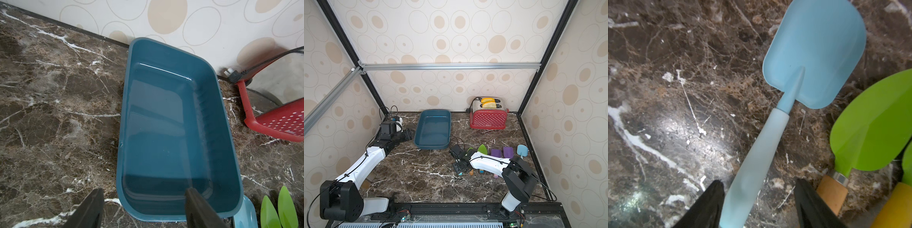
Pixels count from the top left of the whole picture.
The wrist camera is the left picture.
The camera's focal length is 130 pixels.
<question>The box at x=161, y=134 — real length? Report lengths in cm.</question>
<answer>35.6</answer>
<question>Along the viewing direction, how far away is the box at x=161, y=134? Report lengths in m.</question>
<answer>0.321</answer>
